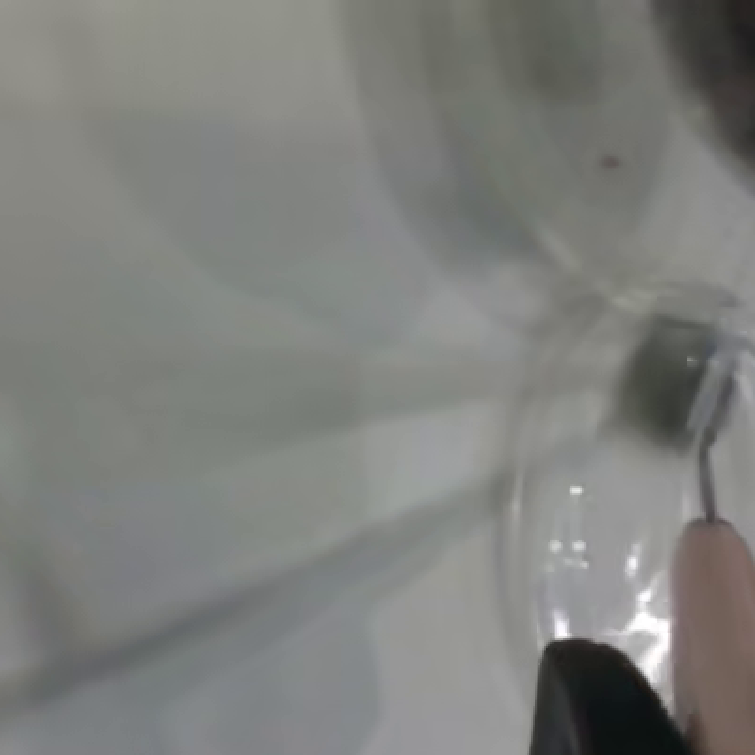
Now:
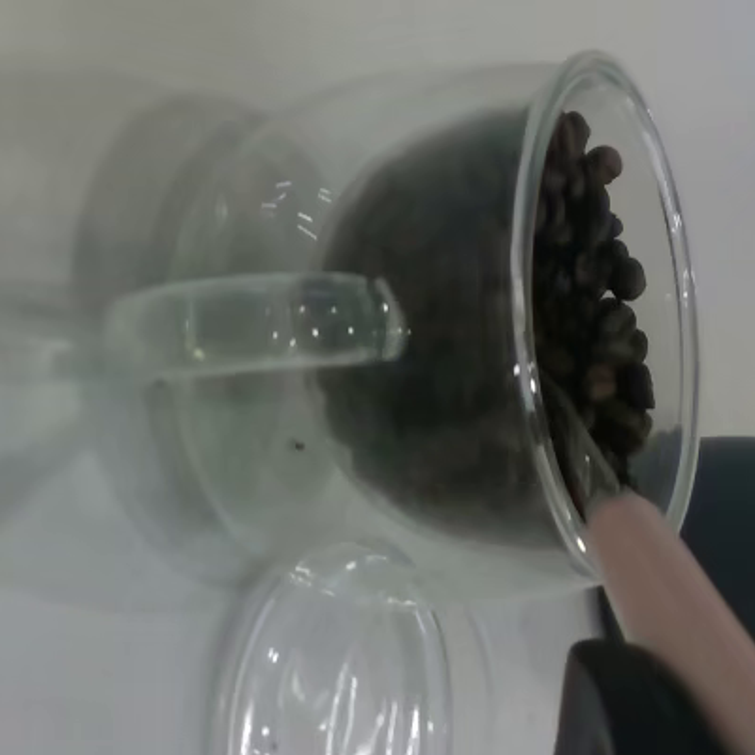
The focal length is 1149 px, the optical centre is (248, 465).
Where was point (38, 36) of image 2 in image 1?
out of view
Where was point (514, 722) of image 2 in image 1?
out of view
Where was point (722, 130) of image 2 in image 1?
out of view
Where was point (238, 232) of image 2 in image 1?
out of view
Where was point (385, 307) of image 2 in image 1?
out of view
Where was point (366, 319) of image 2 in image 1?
out of view
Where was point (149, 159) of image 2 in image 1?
out of view
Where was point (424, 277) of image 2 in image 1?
out of view
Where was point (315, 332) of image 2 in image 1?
out of view
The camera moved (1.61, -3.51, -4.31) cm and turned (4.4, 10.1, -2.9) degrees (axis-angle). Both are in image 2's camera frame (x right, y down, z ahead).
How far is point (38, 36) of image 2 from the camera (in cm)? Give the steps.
In image 1: out of view, so can't triangulate
Estimated depth ~ 20.3 cm
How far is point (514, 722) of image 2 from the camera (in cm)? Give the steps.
In image 1: out of view, so can't triangulate
Estimated depth ~ 34.6 cm
